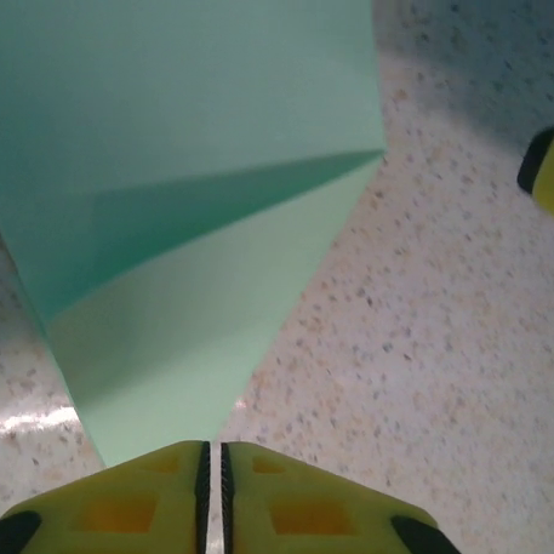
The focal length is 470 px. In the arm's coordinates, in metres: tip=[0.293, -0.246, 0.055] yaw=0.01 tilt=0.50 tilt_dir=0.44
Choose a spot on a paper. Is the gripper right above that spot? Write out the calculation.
Paper: pixel (173, 154)
Spot straight below the gripper: (147, 375)
Gap right in the image ~ 0.009 m
Gap up in the image ~ 0.059 m
Image right, in the arm's axes = (cos(yaw), sin(yaw)) = (cos(0.01), sin(0.01)) = (1.000, 0.010)
Image up, in the arm's axes = (-sin(yaw), cos(yaw)) = (-0.010, 1.000)
Move = gap right * image right + gap up * image up = 0.009 * (1.000, 0.010) + 0.059 * (-0.010, 1.000) = (0.008, 0.059) m
Target = tip + move = (0.293, -0.246) + (0.008, 0.059) = (0.301, -0.187) m
Length of the move = sqrt(0.008**2 + 0.059**2) = 0.060 m
Lined up (within 0.02 m)? 0.060 >= 0.02, so no
